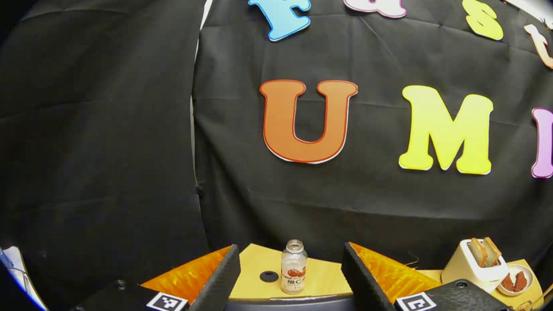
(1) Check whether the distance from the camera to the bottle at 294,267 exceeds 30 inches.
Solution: nope
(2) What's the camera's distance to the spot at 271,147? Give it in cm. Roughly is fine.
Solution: Its depth is about 67 centimetres.
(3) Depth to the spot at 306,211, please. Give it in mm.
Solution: It's about 652 millimetres away.
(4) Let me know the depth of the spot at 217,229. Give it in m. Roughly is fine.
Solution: It's roughly 0.79 metres from the lens.
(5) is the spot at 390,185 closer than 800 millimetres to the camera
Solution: yep
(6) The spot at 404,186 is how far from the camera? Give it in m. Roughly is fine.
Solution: 0.55 metres.
